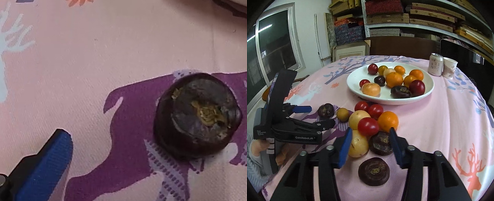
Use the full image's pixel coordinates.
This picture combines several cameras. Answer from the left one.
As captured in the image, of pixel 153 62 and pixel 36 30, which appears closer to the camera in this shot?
pixel 153 62

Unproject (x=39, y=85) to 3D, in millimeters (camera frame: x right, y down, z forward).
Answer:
(-55, -8, 145)

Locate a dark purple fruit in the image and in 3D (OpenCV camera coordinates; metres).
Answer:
(197, 115), at (0.032, 0.007, 0.097)

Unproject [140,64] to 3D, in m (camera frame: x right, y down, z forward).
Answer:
(0.010, -0.022, 0.140)

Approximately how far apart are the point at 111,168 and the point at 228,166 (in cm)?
5.7

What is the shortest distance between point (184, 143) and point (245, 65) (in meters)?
0.070

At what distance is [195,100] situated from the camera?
0.326 feet

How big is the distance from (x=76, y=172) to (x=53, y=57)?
0.080 meters

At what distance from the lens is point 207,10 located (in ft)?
0.502

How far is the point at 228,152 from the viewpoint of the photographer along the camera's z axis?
0.107 m

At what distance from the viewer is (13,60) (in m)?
0.159

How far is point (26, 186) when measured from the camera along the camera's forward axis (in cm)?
7.9

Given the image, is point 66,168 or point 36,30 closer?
point 66,168

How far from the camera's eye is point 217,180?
0.102m

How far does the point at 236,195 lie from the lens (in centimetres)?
9.7

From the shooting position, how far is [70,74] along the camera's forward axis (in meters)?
0.145

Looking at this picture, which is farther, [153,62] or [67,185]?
[153,62]

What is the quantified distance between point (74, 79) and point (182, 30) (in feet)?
0.254
